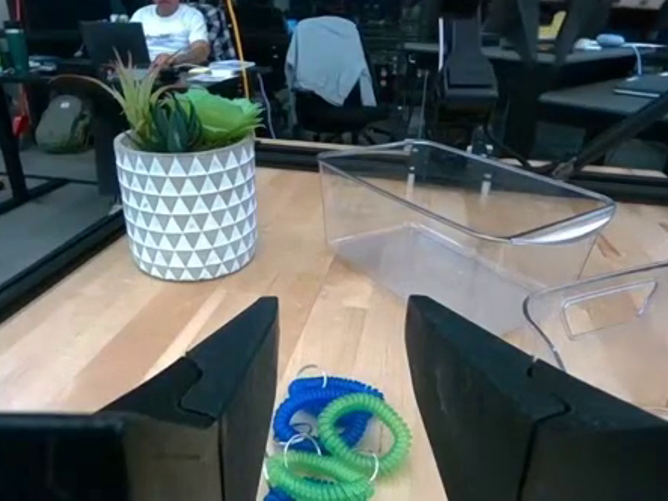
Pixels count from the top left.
Which would be easier to squeeze onto a nearly full shelf, the green coil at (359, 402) or the green potted plant?
the green coil
Dragging the mouse pointer from the green coil to the green potted plant in this image, which way would it move, left or right?
left
Would the white patterned pot at (189, 190) be left of centre in a horizontally flipped copy of this image?
no
When sorting by increasing size, is it an error if the green potted plant comes later than the green coil?
no
Should the operator aim the camera further right or left to push the green potted plant out of the frame sooner?
right
If the image is read out row by row starting from the top, is the green potted plant reached before the green coil?
yes
